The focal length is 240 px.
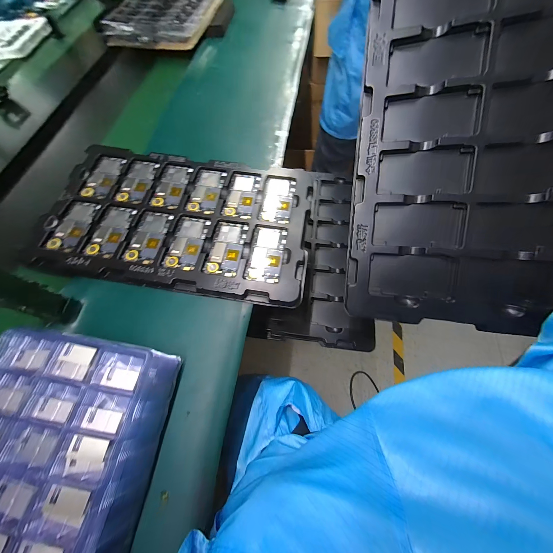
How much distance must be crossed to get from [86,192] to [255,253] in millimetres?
421

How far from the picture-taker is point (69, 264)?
46.4cm

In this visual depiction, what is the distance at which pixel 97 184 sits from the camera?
560mm

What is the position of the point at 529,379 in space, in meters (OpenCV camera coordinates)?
(0.231, 0.094, 0.221)

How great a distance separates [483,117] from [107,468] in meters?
0.671

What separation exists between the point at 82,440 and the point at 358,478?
306mm

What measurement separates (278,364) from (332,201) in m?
0.694

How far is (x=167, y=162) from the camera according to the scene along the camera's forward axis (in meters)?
0.589

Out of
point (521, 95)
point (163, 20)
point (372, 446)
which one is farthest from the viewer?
point (163, 20)

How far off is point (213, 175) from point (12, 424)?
0.534m

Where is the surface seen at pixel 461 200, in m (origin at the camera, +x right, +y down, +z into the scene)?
(0.282, -0.115, 0.369)

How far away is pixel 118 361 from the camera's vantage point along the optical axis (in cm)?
32.3

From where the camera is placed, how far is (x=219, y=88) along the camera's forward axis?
87.0cm

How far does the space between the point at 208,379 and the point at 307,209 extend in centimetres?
38.4

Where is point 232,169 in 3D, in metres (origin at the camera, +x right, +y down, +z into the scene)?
(-0.106, -0.256, 0.581)

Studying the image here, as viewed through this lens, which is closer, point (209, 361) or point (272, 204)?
point (209, 361)

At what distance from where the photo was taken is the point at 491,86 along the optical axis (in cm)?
34.6

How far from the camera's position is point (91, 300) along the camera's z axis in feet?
1.494

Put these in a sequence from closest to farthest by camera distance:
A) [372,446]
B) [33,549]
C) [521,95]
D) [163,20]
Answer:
[372,446], [33,549], [521,95], [163,20]

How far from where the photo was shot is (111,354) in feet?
1.065

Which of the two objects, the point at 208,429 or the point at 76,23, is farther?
the point at 76,23

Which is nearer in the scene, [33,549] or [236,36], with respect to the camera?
[33,549]

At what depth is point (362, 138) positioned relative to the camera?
15.86 inches
